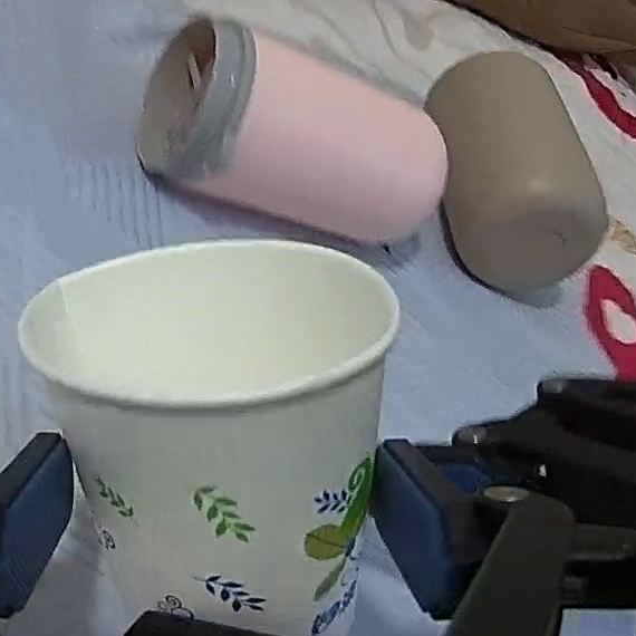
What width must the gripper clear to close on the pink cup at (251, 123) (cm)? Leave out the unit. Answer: 5.8
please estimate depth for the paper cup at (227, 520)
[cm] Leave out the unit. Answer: 12.9
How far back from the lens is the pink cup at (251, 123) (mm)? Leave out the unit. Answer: 273
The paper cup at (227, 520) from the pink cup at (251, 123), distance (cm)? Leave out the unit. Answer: 16.9
